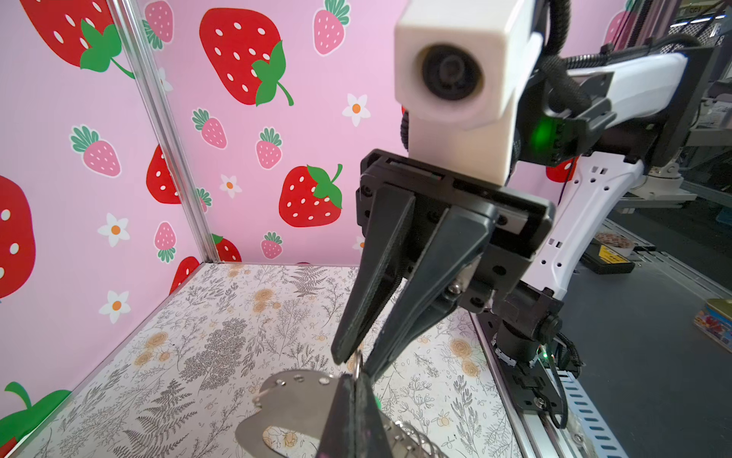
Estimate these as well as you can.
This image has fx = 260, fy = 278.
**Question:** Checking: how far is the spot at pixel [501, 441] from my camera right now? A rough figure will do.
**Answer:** 0.36 m

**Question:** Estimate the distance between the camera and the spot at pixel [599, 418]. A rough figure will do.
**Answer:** 0.37 m

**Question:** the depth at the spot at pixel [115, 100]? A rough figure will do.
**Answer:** 0.53 m

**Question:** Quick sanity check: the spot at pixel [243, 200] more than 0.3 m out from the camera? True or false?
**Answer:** true

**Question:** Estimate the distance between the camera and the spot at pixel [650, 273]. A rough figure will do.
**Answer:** 0.63 m

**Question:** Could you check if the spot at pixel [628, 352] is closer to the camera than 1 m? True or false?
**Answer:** true

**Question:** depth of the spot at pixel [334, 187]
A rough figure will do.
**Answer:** 0.67 m

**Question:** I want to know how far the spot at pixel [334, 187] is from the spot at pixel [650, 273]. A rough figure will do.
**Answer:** 0.81 m

